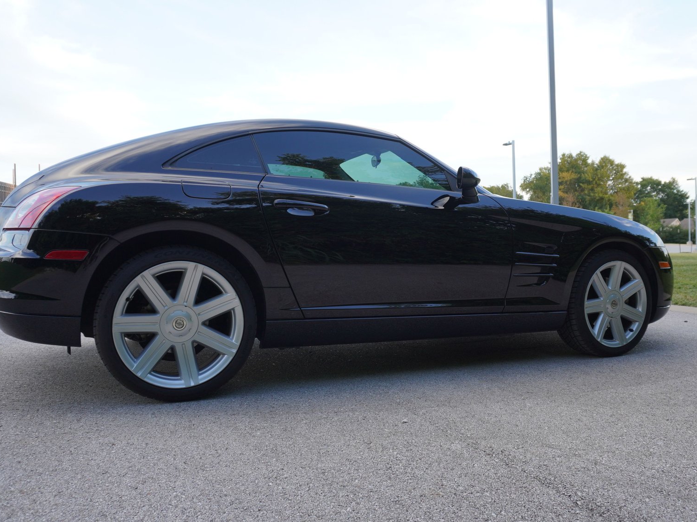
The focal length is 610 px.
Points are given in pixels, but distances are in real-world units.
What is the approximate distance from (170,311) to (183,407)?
1.56 feet

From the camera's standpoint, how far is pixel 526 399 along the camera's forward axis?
310 centimetres

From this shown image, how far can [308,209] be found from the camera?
10.8 ft

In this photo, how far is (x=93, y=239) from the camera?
9.64 ft

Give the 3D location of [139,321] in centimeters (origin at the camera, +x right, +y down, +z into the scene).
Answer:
(-100, 29, 299)

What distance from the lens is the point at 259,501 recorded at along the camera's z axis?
1949 mm

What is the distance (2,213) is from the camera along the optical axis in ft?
10.8

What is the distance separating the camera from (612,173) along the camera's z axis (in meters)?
59.5

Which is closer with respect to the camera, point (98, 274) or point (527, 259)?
point (98, 274)

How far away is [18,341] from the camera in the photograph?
16.4 ft

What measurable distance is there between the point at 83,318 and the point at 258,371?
44.5 inches

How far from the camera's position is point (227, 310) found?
312 centimetres

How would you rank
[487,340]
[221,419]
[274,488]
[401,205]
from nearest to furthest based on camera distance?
1. [274,488]
2. [221,419]
3. [401,205]
4. [487,340]

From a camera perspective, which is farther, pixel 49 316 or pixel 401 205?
pixel 401 205

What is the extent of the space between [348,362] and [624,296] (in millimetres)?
1949

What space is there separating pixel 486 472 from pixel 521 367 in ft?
6.04

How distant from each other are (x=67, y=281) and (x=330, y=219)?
1.31 m

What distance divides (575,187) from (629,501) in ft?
211

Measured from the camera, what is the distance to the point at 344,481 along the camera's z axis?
6.89 ft

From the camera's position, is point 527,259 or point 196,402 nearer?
point 196,402

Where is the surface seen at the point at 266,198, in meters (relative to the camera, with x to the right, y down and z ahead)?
(-0.43, -0.32, 3.22)

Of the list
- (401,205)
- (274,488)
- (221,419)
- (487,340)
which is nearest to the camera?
(274,488)

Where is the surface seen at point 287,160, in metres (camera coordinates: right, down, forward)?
(-0.34, -0.56, 3.43)
